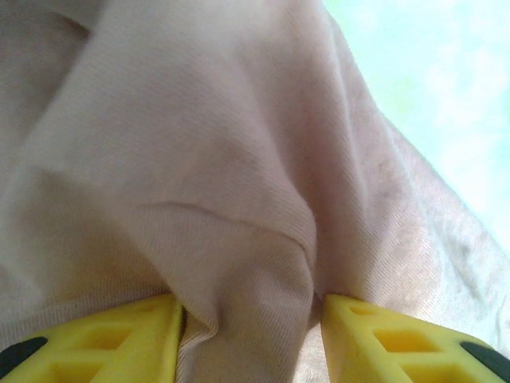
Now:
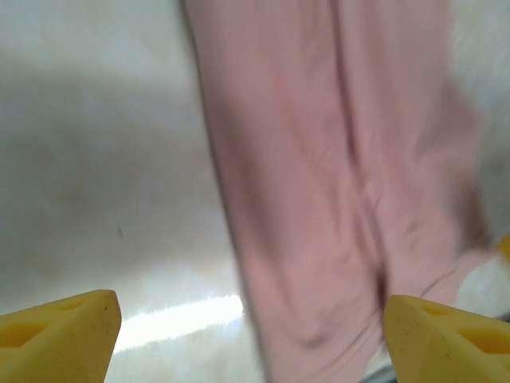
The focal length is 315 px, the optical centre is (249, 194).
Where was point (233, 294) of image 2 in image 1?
out of view
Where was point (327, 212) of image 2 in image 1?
out of view
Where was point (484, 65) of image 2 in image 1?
out of view
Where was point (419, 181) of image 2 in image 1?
out of view
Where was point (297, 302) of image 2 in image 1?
out of view
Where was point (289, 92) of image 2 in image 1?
out of view
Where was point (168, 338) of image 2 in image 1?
out of view
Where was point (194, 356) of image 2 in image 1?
out of view
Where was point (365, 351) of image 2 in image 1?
out of view
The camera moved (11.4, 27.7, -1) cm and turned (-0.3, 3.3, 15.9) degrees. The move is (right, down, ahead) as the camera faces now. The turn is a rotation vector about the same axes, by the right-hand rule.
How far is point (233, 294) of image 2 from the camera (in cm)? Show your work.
Same point in image 1: out of view, so can't triangulate
Depth by eye ≈ 17.6 cm
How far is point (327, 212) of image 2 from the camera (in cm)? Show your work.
Same point in image 1: out of view, so can't triangulate
Depth by eye ≈ 20.8 cm
